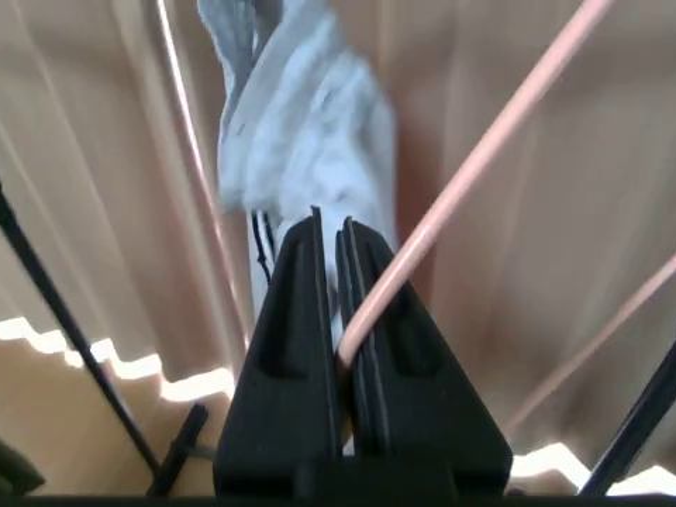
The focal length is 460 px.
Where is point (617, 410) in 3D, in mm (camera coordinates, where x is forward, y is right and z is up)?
(845, 490, -276)

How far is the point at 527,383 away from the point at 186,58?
2.441ft

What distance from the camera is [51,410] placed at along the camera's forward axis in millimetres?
1072

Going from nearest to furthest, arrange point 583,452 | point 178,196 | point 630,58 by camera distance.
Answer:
point 630,58, point 178,196, point 583,452

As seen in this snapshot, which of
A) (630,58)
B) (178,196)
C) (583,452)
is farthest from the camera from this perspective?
(583,452)

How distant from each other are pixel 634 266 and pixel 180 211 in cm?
63.9

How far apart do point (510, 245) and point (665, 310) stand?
0.244 metres

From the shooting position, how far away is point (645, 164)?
1.777ft

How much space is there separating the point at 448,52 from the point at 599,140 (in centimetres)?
19.6

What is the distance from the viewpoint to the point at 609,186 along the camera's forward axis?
0.566 metres

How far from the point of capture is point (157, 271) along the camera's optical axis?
769mm

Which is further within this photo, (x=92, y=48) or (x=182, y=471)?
(x=182, y=471)

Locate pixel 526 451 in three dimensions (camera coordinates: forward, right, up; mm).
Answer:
(986, 390, -412)

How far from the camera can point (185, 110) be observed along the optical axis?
1.895 ft

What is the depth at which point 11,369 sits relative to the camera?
1.160 m

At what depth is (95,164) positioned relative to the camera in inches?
24.59

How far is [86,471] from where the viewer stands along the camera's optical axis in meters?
0.966

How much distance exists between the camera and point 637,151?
1.756 ft

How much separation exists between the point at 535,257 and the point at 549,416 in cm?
41.5

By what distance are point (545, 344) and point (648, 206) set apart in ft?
0.880

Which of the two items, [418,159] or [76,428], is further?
[76,428]

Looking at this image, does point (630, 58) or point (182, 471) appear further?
point (182, 471)

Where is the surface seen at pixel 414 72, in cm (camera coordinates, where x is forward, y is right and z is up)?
(51.9, 8.5, 20.0)
